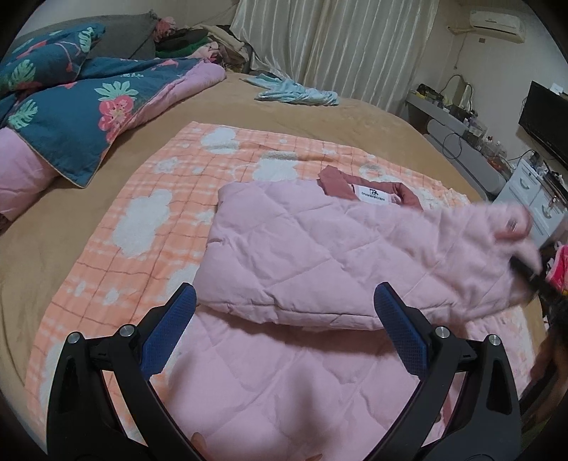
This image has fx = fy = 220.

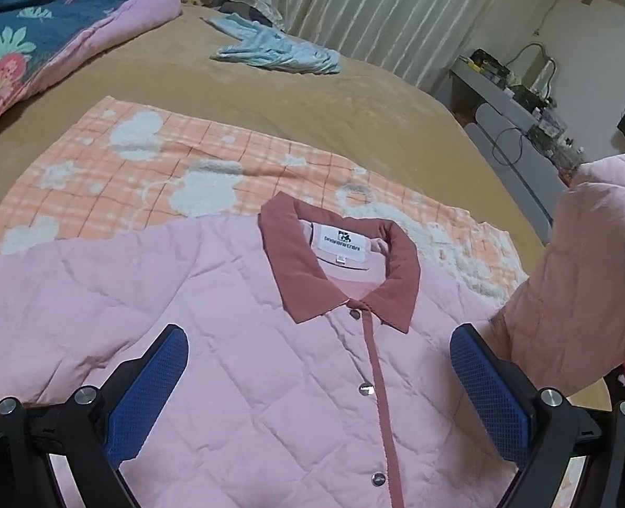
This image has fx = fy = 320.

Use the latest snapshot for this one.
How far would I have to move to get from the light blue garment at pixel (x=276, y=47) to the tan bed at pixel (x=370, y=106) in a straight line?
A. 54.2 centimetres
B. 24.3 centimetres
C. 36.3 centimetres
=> C. 36.3 centimetres
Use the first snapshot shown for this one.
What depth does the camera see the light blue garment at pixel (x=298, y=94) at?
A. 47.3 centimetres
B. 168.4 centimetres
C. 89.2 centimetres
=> C. 89.2 centimetres
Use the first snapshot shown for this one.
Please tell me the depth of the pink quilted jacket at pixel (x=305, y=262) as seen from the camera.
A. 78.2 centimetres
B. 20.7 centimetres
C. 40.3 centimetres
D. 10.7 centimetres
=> B. 20.7 centimetres
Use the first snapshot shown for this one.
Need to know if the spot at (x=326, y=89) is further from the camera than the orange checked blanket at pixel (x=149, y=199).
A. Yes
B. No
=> A. Yes
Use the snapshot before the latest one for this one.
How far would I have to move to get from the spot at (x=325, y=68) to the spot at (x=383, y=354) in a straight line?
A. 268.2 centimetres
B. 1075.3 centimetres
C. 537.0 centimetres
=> A. 268.2 centimetres
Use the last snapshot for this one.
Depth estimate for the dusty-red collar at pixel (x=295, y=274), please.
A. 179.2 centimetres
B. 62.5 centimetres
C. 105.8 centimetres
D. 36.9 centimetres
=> D. 36.9 centimetres
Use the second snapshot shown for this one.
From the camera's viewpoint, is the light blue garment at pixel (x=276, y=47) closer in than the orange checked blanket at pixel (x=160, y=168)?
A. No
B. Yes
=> A. No
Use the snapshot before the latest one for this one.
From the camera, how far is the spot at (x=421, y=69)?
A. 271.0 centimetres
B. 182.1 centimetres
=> B. 182.1 centimetres
